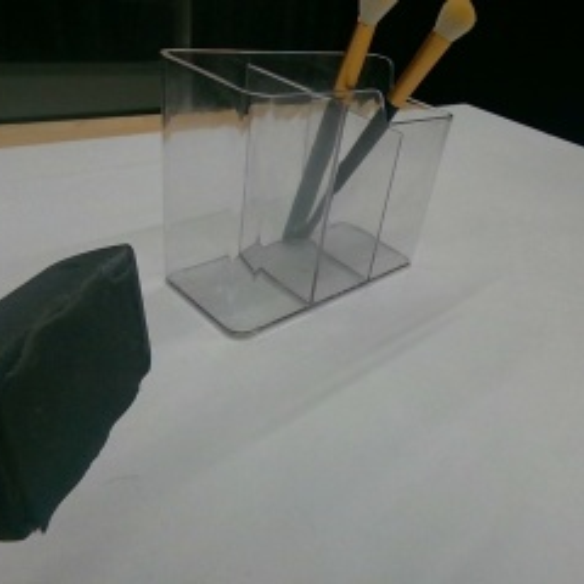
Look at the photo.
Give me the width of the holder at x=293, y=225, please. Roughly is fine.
About 13 centimetres

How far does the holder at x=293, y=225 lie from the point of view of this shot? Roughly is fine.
About 21 centimetres

